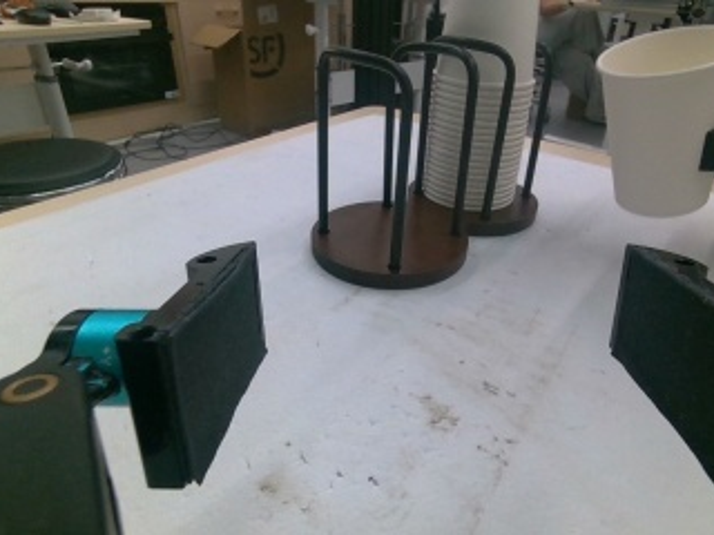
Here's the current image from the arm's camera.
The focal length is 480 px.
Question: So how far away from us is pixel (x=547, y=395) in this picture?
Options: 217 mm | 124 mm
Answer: 217 mm

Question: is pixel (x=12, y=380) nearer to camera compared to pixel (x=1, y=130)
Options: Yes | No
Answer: Yes

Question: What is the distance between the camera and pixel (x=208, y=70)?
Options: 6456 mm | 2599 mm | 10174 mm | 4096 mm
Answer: 2599 mm

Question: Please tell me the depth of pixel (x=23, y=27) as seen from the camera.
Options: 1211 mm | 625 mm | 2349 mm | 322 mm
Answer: 1211 mm

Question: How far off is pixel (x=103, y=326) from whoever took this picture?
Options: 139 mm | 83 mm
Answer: 83 mm

